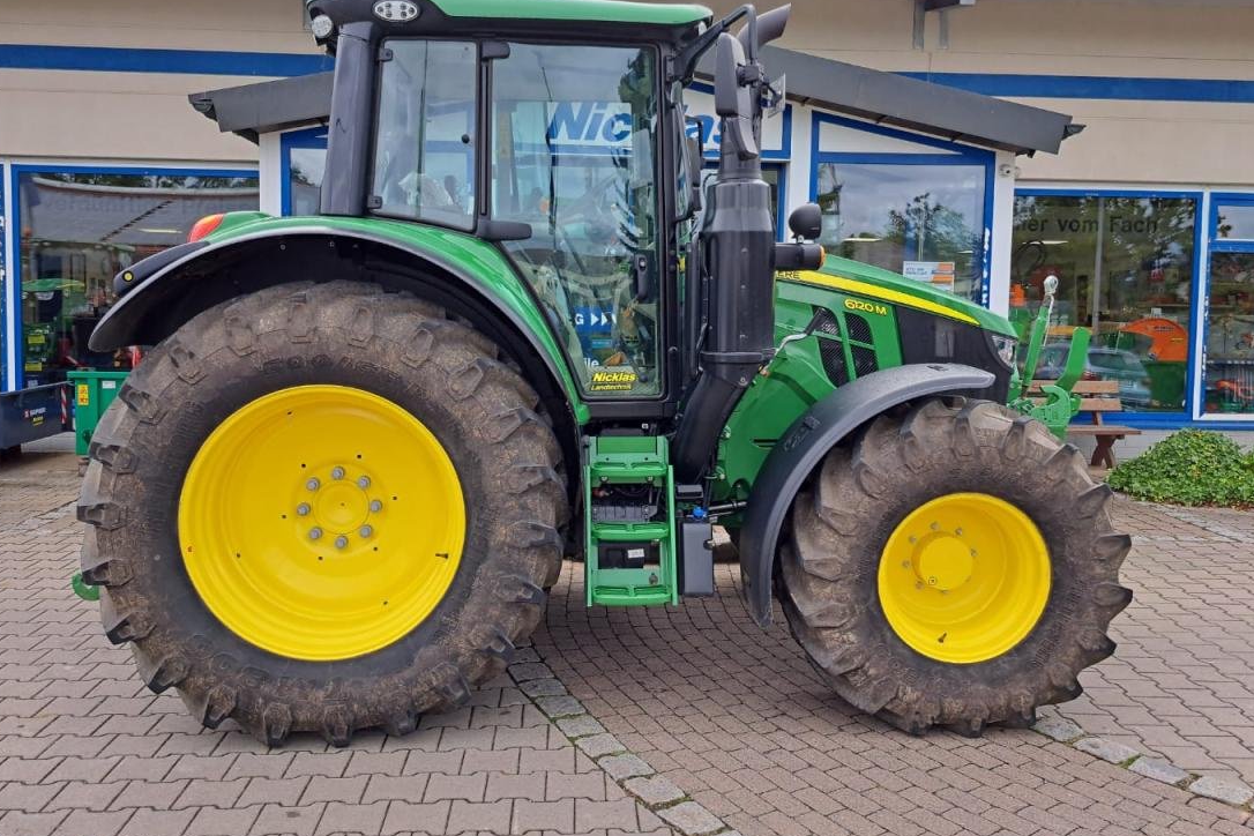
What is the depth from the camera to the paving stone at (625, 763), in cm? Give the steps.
Edge pixels: (596, 760), (654, 773)
Real span parallel to the image plane ≈ 19.8 cm
Span in pixels = √((654 - 596)² + (773 - 760)²) = 59 px
Focal length ≈ 990 px
Distance from the camera = focal length × real span / span in pixels = 990 × 19.8 / 59 = 332.2 cm
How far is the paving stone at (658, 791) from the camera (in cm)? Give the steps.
Edge pixels: (623, 785), (685, 795)
Real span parallel to the image plane ≈ 19.8 cm
Span in pixels = √((685 - 623)² + (795 - 785)²) = 63 px
Distance from the camera = focal length × real span / span in pixels = 990 × 19.8 / 63 = 311.1 cm
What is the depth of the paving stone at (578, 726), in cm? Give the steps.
Edge pixels: (554, 721), (609, 734)
Real span parallel to the image plane ≈ 20.9 cm
Span in pixels = √((609 - 554)² + (734 - 721)²) = 57 px
Distance from the camera = focal length × real span / span in pixels = 990 × 20.9 / 57 = 363.0 cm
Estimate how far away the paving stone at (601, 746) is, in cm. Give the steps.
Edge pixels: (575, 742), (627, 751)
Real span parallel to the image plane ≈ 18.5 cm
Span in pixels = √((627 - 575)² + (751 - 742)²) = 53 px
Distance from the camera = focal length × real span / span in pixels = 990 × 18.5 / 53 = 345.6 cm
